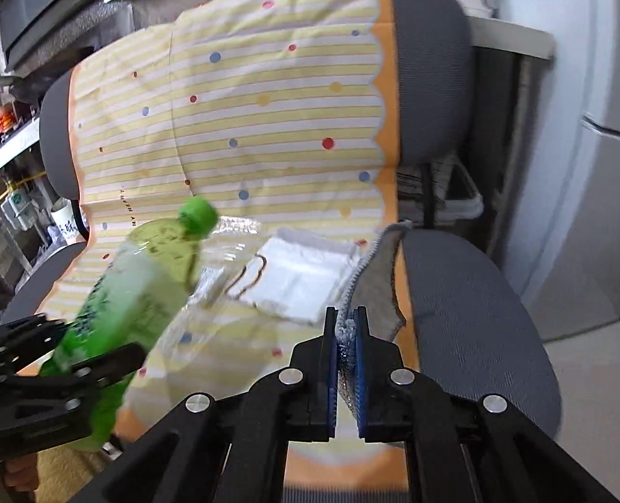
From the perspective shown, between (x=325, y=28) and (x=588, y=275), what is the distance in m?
0.696

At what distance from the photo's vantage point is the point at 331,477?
0.572 ft

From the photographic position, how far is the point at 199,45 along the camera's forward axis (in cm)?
31.1

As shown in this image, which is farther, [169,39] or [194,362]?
[169,39]

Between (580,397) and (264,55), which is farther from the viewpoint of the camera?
(580,397)

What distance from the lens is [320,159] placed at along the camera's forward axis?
373 millimetres

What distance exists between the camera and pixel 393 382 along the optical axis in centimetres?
6.7

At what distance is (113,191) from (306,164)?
361mm

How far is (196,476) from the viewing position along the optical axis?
4.4 cm

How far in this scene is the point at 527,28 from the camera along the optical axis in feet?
0.927

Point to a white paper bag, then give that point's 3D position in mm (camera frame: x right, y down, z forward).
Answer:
[297, 277], at (-14, 30, 346)

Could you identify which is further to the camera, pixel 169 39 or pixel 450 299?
pixel 169 39

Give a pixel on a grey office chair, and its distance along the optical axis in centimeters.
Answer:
[467,310], 26.4 centimeters

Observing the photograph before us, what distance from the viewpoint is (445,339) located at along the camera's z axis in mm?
246

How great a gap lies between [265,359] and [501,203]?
568mm

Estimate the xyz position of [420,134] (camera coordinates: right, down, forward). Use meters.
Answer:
(0.135, -0.147, 0.335)

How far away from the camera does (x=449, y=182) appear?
25.17 inches

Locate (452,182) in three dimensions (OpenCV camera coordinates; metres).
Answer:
(0.334, -0.164, 0.639)

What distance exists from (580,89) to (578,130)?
0.232ft

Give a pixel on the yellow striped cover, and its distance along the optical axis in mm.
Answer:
(254, 116), 347 mm

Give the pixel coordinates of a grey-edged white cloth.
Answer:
[370,271]
